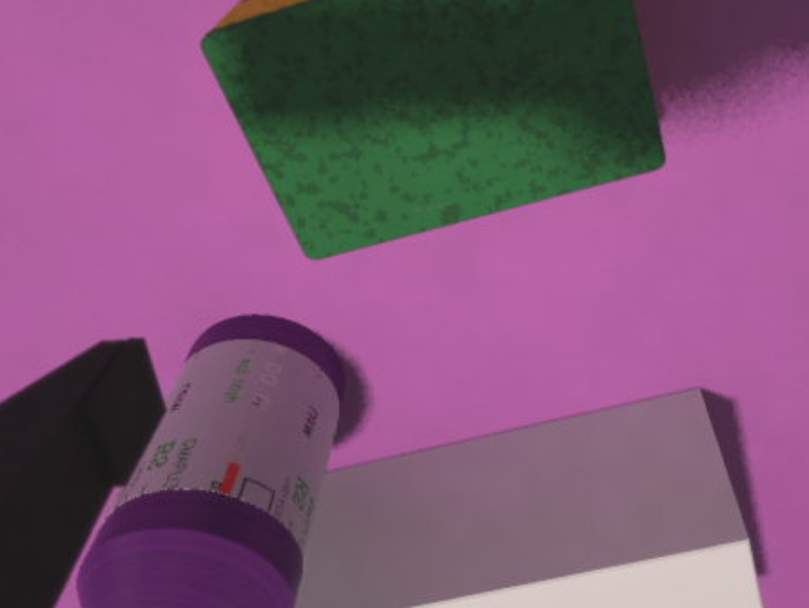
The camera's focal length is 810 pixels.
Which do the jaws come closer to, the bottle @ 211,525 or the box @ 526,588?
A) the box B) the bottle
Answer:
B)
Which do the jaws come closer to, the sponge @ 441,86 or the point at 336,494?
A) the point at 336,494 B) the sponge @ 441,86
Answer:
B)
